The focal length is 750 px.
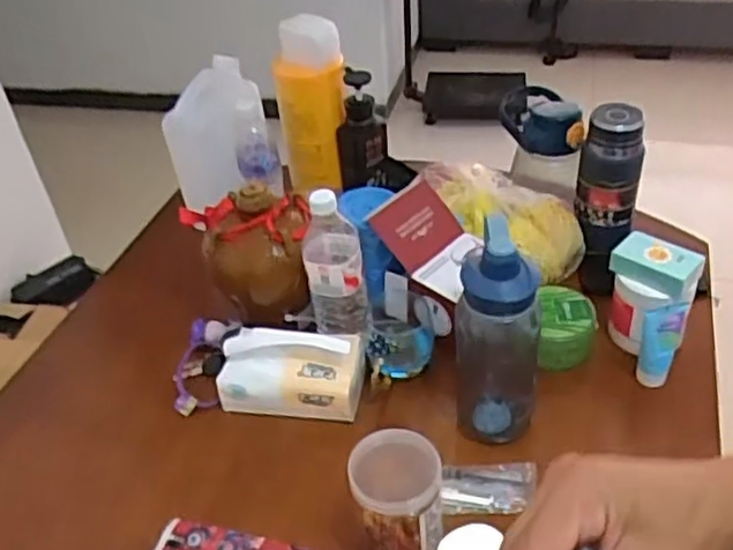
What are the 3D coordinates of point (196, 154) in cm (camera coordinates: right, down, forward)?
(-24.8, -17.6, 109.4)

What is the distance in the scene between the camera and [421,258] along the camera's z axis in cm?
94.8

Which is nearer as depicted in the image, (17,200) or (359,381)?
(359,381)

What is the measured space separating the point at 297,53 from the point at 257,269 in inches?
13.54

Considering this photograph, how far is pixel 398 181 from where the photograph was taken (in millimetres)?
1251

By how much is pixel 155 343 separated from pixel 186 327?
52 mm

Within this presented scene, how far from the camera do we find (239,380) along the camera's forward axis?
871 millimetres

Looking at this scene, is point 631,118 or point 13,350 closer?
point 631,118

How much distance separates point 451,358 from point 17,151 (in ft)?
5.19

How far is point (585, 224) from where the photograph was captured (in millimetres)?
1046

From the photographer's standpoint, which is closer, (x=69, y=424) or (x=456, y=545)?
(x=456, y=545)

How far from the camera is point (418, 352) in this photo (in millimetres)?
908

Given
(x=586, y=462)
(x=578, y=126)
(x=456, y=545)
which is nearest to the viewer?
(x=586, y=462)

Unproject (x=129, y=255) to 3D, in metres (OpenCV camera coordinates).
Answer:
(-0.359, -0.029, 1.137)

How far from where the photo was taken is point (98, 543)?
801 mm

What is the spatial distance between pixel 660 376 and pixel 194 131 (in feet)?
2.29

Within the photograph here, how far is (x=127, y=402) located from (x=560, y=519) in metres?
0.69

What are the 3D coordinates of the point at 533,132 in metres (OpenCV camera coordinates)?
(0.236, -0.201, 1.051)

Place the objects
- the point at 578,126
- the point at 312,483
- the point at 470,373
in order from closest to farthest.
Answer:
the point at 312,483 < the point at 470,373 < the point at 578,126

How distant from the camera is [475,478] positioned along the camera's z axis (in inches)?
31.53

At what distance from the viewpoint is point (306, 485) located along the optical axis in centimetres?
82.8

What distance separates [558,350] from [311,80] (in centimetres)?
52.1

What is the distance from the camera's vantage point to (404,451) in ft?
2.34
